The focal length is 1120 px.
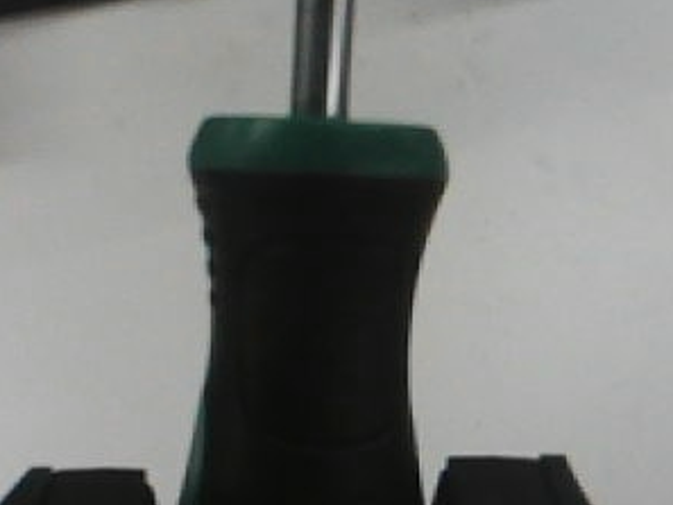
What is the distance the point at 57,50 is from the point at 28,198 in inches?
3.94

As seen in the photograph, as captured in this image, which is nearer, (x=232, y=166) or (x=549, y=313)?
(x=232, y=166)

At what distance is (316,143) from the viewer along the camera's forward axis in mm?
93

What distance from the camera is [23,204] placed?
0.546m

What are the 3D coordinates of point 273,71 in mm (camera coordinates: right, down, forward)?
(-34, -98, 606)

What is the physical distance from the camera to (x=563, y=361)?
51.4cm

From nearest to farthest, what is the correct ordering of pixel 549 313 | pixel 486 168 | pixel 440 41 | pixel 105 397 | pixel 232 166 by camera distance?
pixel 232 166 → pixel 105 397 → pixel 549 313 → pixel 486 168 → pixel 440 41

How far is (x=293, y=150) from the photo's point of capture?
0.093 metres

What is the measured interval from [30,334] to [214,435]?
42.2 centimetres

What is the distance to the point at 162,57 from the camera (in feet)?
1.988

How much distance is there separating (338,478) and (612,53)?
1.815 feet

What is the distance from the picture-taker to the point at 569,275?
21.31 inches

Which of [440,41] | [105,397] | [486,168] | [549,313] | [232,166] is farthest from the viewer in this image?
[440,41]

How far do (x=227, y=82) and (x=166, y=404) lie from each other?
19.3 centimetres

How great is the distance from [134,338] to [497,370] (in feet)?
0.543

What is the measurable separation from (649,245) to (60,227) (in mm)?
287

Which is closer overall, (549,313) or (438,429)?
(438,429)

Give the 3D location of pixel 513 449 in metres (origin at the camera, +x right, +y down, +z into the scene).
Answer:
(0.074, 0.083, 0.473)

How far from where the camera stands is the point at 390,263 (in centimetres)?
9.8

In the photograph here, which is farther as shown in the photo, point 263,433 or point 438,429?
point 438,429

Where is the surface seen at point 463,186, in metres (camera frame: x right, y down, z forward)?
(0.064, -0.033, 0.568)

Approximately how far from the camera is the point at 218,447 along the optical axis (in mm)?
106

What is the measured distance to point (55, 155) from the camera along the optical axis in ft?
1.853
